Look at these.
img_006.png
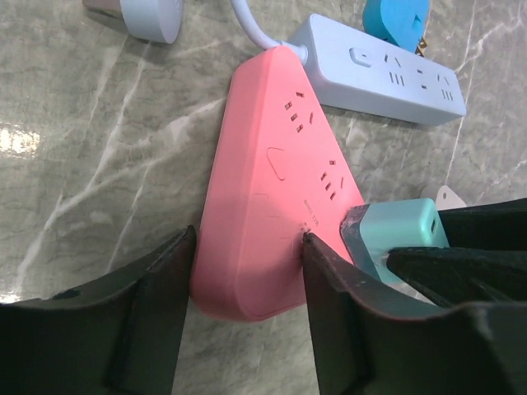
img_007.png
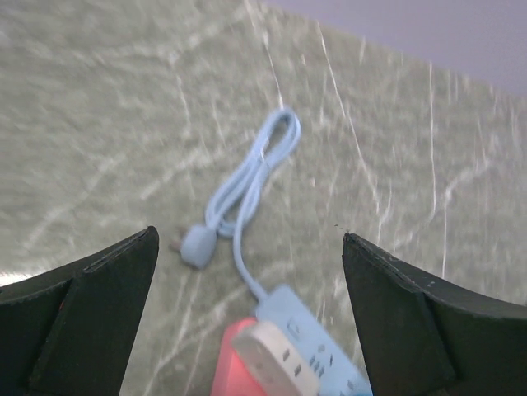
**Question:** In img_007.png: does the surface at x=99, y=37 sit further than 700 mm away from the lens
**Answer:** no

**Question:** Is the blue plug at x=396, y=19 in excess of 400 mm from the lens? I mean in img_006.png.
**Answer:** no

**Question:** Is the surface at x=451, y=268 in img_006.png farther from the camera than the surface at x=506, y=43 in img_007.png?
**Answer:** no

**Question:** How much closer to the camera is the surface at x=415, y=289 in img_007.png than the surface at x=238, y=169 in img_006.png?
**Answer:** 55 mm

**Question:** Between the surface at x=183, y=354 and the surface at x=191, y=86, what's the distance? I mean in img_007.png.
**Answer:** 286 mm

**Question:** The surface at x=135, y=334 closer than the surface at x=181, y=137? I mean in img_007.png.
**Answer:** yes

